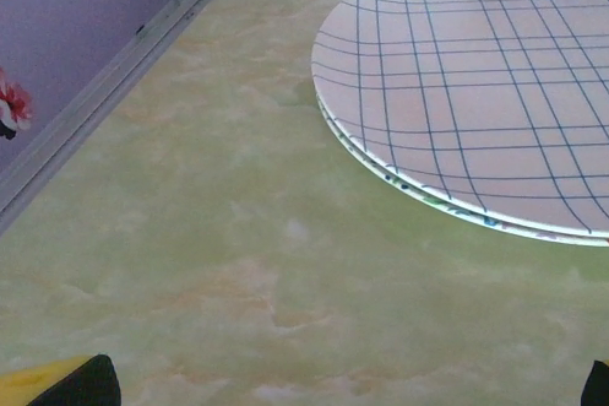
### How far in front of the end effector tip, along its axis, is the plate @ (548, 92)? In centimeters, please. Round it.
17 centimeters

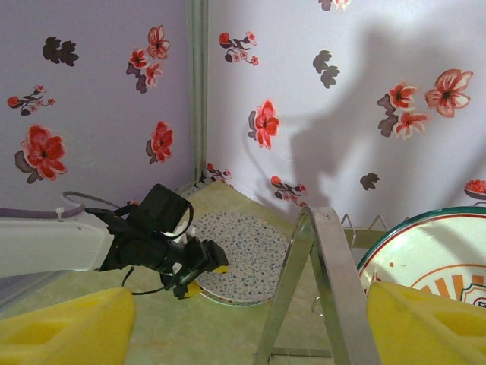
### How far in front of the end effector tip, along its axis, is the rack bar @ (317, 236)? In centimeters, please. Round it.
10 centimeters

